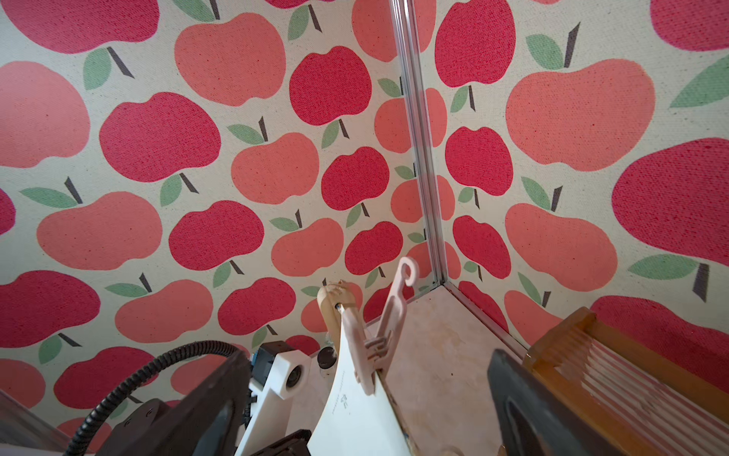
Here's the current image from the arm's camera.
the peg near (391, 321) depth (centimeters): 15
the spot at (281, 241) depth from viewpoint (centimeters): 63
Euclidean distance the peg near (391, 321) to the spot at (483, 111) (centimeters): 47
depth reading for the spot at (333, 208) (centimeters): 65
Euclidean the spot at (281, 241)–the spot at (110, 222) (centimeters): 32
estimated 3D distance, the spot at (263, 402) to the spot at (557, 344) (centimeters): 30
nearer to lens (the spot at (483, 111) / the spot at (557, 344)): spot at (557, 344)
